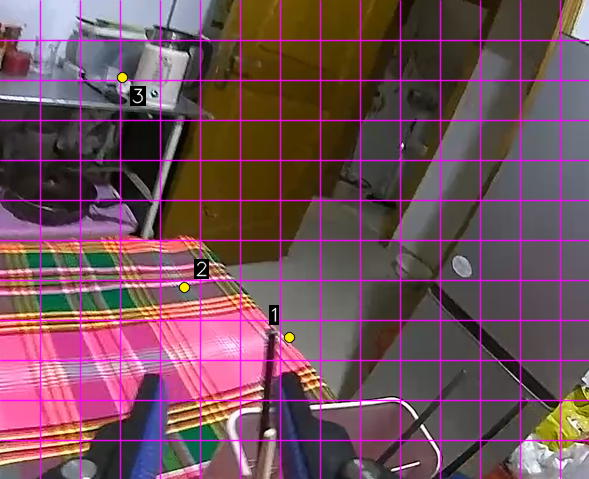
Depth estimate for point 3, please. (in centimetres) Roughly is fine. 128 cm
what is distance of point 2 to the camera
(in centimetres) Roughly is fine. 55 cm
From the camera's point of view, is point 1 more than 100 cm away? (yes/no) yes
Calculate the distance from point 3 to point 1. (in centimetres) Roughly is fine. 116 cm
